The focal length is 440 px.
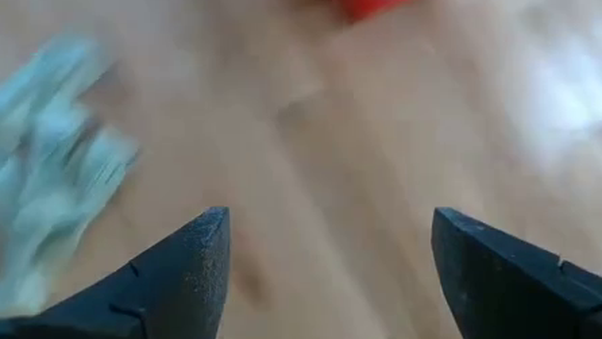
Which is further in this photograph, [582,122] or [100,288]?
[582,122]

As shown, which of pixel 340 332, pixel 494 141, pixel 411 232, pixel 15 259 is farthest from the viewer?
pixel 494 141

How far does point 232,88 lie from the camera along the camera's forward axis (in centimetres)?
25.2

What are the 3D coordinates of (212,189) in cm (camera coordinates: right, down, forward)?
(-4.8, 1.1, 23.7)

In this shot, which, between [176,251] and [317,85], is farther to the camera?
[317,85]

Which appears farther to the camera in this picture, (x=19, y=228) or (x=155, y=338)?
(x=19, y=228)

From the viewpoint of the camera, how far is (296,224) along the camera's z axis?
0.25 m

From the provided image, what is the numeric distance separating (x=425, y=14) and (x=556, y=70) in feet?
0.38

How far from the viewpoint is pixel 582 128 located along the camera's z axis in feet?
1.07

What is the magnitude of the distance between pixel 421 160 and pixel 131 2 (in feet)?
0.65

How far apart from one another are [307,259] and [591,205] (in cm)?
21.7

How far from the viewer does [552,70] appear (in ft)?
1.08

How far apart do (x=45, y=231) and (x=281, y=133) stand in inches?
5.11

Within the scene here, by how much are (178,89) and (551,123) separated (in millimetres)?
263

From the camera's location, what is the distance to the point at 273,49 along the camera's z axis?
26.4 cm

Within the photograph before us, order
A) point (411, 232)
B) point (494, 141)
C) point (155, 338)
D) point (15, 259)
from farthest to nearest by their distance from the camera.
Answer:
1. point (494, 141)
2. point (411, 232)
3. point (15, 259)
4. point (155, 338)

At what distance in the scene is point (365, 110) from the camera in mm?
275

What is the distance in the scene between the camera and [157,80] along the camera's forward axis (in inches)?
9.42

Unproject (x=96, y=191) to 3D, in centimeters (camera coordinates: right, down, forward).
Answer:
(-9.8, 1.0, 20.9)

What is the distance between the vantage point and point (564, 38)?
34.1 cm

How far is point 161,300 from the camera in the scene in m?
0.07

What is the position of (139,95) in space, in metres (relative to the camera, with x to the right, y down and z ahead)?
(-0.088, -0.040, 0.235)

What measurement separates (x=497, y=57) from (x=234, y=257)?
23.6 centimetres
